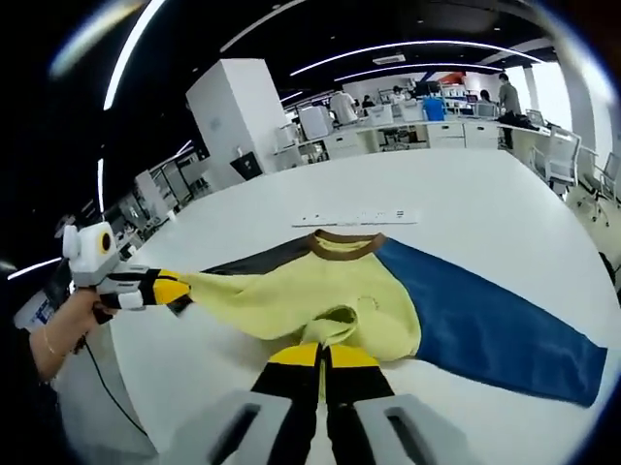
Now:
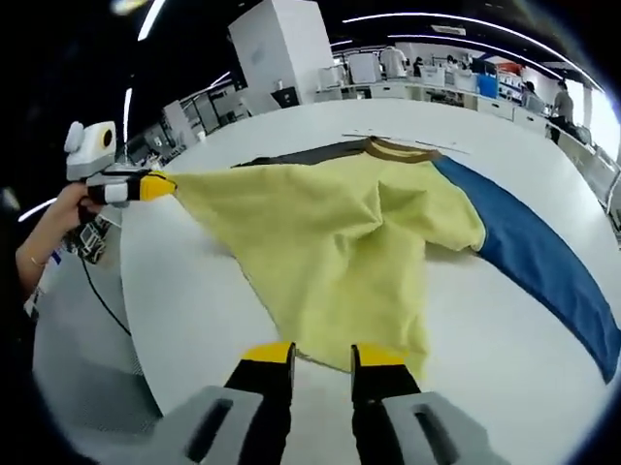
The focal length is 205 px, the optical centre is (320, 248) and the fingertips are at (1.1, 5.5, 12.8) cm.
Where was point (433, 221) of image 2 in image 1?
[373, 332]
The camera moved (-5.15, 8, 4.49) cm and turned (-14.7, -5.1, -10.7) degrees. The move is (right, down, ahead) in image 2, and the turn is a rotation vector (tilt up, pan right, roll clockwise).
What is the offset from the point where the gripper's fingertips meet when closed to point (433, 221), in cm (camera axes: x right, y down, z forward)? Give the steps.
Same point in image 1: (373, 332)
Lens distortion: too large to triangulate
Estimated depth ~ 15.9 cm
Right of the camera ~ 9.9 cm
Down from the camera ~ -2.4 cm
Offset = (right, down, depth) - fingertips = (9.9, -2.4, 15.9) - (1.1, 5.5, 12.8) = (8.8, -7.9, 3.1) cm
Between the fingers? no
